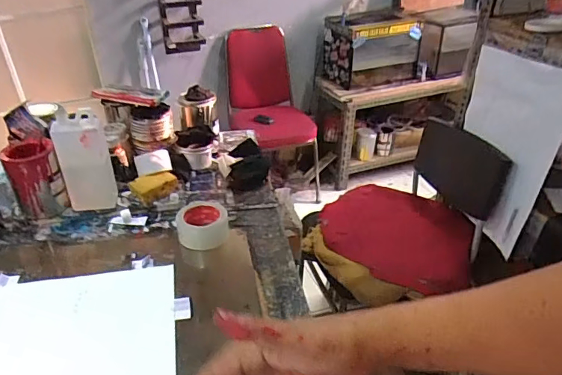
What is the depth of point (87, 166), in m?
0.964
